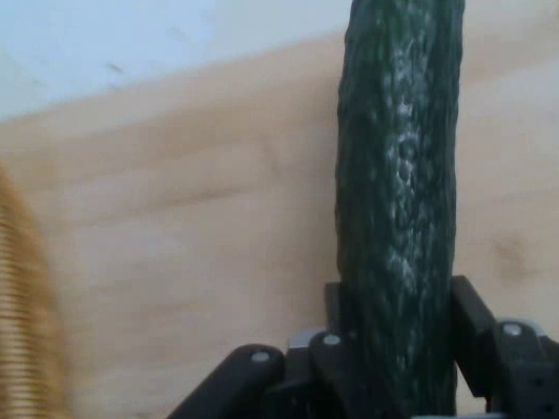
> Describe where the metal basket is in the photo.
The basket at the left edge looks like woven wicker rather than metal.
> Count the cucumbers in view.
One cucumber.
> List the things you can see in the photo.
A cucumber held by a black gripper, part of a woven basket, and a light wooden surface with a pale area beyond it.
> Give me the range from the camera to the cucumber @ (400, 180).
From the lens, the cucumber @ (400, 180) is about 16.8 centimeters away.
